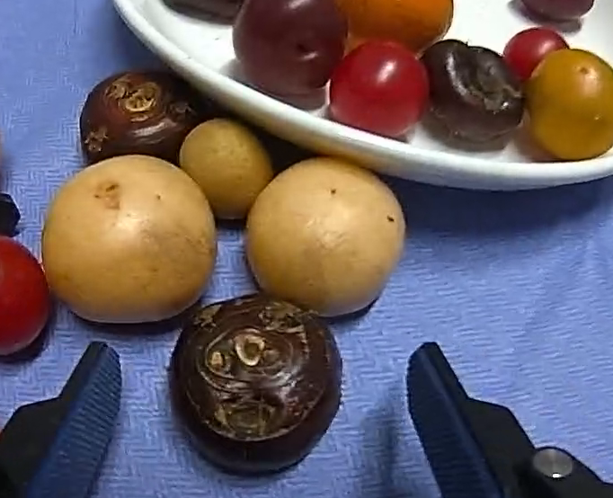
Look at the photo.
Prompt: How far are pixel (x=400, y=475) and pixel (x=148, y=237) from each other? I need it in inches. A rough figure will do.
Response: The distance is about 3 in.

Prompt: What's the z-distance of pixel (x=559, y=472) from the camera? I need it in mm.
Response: Somewhere near 71 mm.

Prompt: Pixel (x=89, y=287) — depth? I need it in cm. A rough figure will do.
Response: Depth: 12 cm.

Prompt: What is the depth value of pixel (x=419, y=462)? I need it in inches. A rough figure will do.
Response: The camera is 5 in from pixel (x=419, y=462).

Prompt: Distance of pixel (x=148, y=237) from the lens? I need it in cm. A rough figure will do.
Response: About 12 cm.

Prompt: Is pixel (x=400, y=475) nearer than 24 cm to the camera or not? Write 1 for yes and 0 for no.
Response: 1

